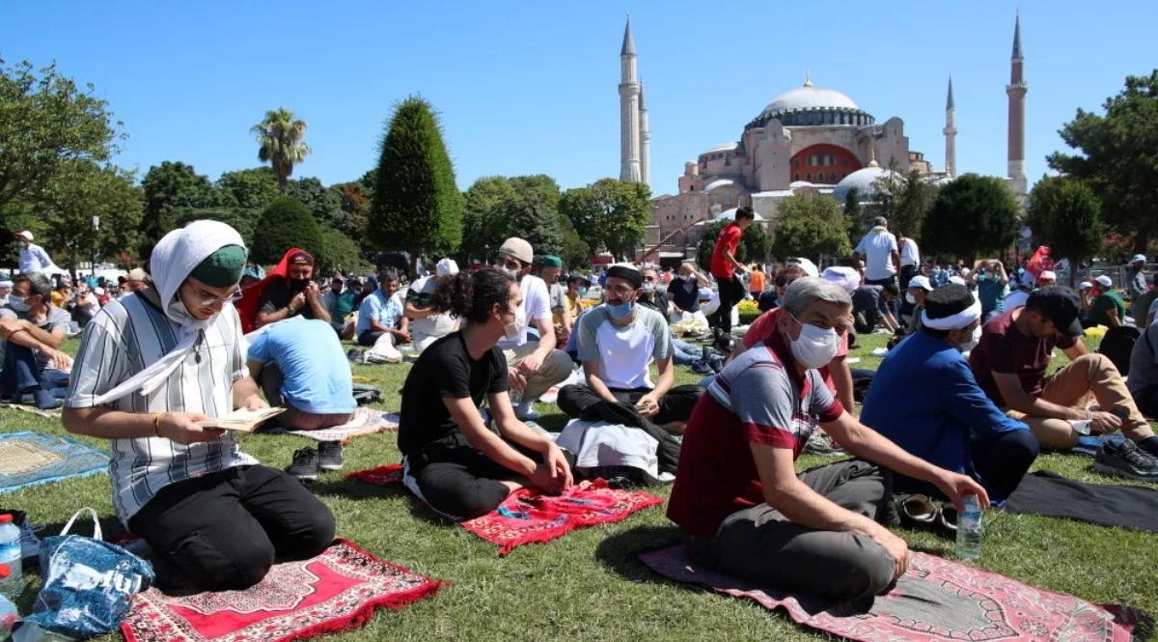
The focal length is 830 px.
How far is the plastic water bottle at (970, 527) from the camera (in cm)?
382.2
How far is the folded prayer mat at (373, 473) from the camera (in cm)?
521.5
